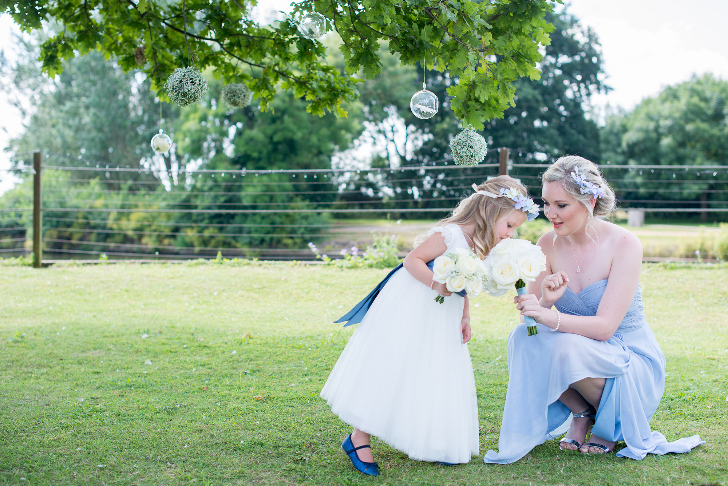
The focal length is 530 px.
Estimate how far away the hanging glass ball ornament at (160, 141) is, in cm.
454.7
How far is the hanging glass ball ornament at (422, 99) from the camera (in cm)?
355.9
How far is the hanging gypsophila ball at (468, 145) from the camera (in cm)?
364.6
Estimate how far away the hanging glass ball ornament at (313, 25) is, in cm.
385.0
